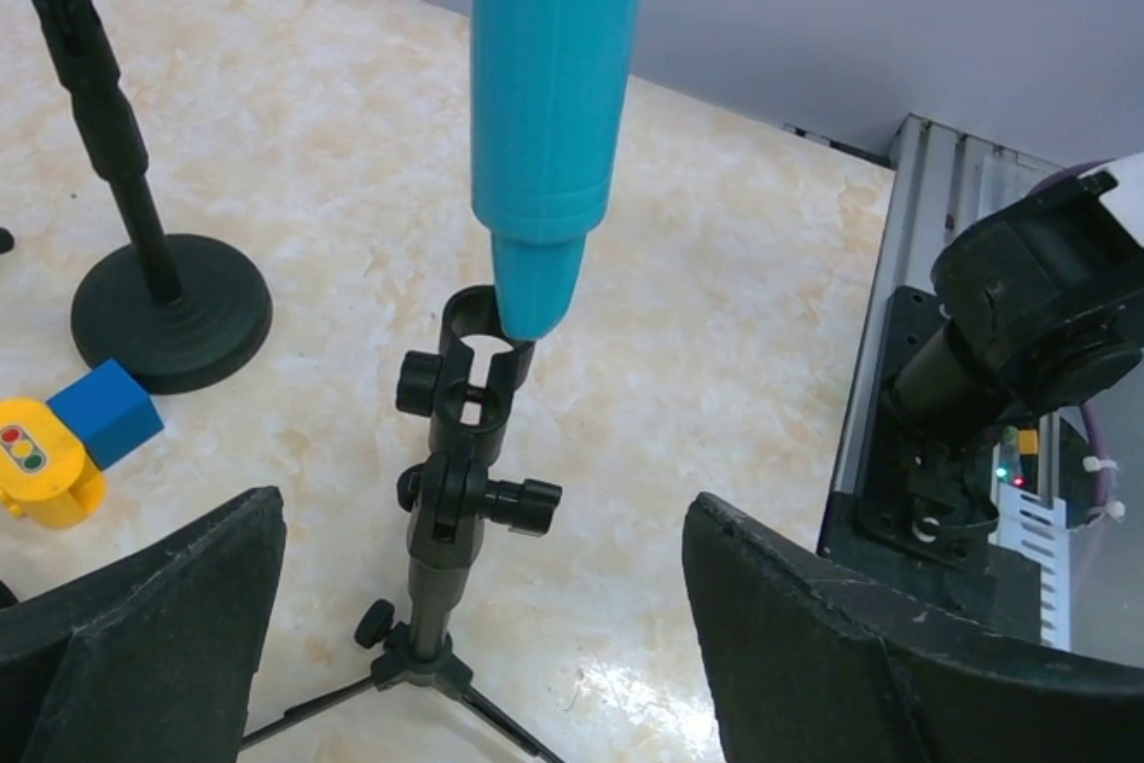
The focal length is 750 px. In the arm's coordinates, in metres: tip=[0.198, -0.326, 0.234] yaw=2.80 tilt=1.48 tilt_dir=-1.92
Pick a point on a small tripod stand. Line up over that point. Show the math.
Small tripod stand: pixel (450, 497)
Going straight down, the gripper lands at: (436, 742)
Gap right in the picture ≈ -0.004 m
Gap up in the picture ≈ 0.020 m
Picture right, in the arm's axes = (cos(yaw), sin(yaw)) = (cos(2.80), sin(2.80)) = (-0.942, 0.335)
Picture up, in the arm's axes = (-sin(yaw), cos(yaw)) = (-0.335, -0.942)
Move = gap right * picture right + gap up * picture up = -0.004 * (-0.942, 0.335) + 0.020 * (-0.335, -0.942) = (-0.003, -0.020) m
Target = tip + move = (0.198, -0.326) + (-0.003, -0.020) = (0.195, -0.346) m
Distance to move = sqrt((-0.003)^2 + (-0.020)^2) = 0.02022 m
Already lined up (within 0.02 m)? 0.02022 >= 0.02, so no
